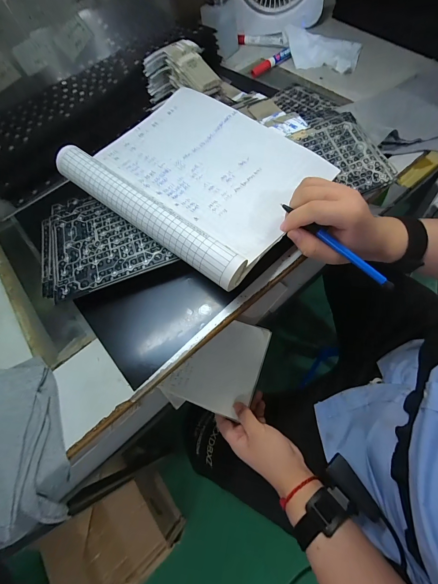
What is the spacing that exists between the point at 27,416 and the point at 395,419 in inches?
16.51

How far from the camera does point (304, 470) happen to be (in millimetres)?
376

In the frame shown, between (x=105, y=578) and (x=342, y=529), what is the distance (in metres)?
0.808

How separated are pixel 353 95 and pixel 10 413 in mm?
659

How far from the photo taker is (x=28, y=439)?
0.281 meters

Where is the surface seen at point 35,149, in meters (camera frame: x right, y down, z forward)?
(-0.284, -0.224, 0.416)

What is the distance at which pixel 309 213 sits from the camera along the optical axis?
24.6 cm

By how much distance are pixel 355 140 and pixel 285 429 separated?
51.1 cm

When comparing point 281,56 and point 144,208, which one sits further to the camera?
point 281,56

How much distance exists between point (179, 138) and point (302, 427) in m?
0.537

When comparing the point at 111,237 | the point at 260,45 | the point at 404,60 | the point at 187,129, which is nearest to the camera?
the point at 111,237

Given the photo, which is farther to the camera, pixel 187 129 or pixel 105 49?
pixel 105 49

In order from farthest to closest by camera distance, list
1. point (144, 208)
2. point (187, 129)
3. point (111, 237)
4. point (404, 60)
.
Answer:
1. point (404, 60)
2. point (187, 129)
3. point (111, 237)
4. point (144, 208)

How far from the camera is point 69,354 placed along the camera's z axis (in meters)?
0.319

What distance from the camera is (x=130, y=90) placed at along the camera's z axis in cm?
43.0

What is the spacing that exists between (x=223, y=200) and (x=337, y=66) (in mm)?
420

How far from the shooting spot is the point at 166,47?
0.413 meters

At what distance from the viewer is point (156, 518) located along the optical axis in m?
0.825

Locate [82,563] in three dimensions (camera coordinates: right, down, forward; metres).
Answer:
(-0.366, 0.730, 0.817)

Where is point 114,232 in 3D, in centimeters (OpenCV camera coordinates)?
(-13.2, -7.7, 34.1)

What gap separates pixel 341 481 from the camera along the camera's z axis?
360 millimetres

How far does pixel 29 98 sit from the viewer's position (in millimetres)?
462
